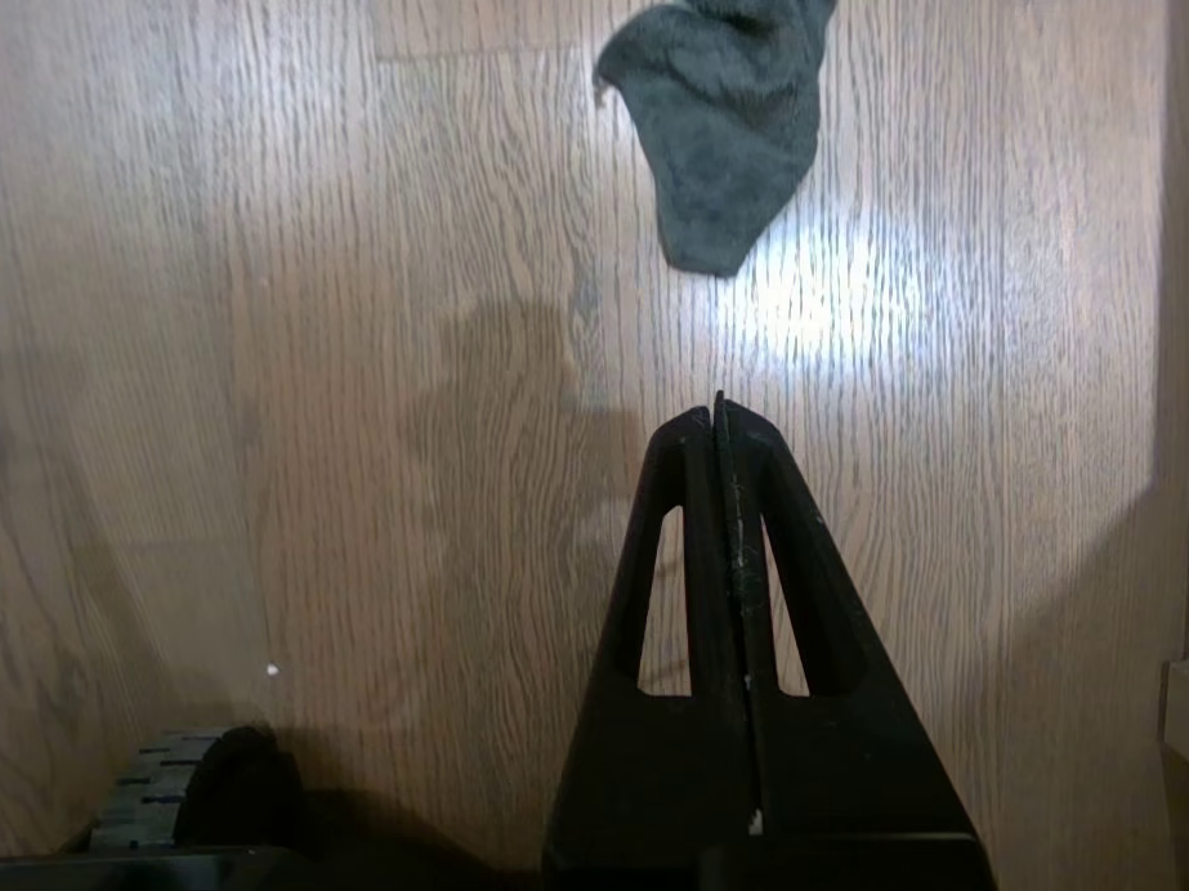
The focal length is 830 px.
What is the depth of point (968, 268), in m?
0.516
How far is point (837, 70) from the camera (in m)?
0.501
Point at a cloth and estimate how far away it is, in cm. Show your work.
Location: (720, 129)
Edges: (631, 119), (816, 144)
Size in pixels = sqrt((816 - 631)^2 + (144 - 119)^2) = 187 px
Real size ≈ 11.4 cm
Depth = focal length * real size / size in pixels = 830 * 11.4 / 187 = 50.6 cm
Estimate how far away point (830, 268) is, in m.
0.519
